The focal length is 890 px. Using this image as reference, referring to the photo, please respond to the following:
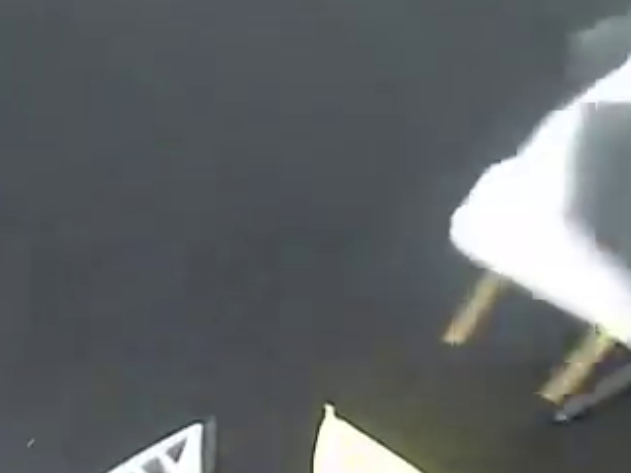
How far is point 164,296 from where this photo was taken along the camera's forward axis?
0.316 m

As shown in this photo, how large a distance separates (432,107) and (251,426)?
181mm

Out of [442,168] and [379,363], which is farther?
[442,168]

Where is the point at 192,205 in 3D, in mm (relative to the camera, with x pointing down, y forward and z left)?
(-12, 351, 49)

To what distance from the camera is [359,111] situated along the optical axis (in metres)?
0.394

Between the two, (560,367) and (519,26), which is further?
(519,26)

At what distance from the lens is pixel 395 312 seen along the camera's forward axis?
31.0 centimetres

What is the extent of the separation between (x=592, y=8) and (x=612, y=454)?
255 mm

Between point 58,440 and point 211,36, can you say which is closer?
point 58,440

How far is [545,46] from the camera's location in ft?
1.398

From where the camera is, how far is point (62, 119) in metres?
0.395

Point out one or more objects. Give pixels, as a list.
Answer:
- plug (598, 219)

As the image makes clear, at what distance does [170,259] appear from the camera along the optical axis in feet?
1.083

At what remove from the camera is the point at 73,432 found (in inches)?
10.81

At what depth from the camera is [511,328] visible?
0.996 ft

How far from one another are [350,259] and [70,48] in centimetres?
19.8

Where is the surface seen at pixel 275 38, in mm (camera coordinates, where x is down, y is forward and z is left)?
(-96, 439, 20)

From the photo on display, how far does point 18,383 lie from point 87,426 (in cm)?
3.1
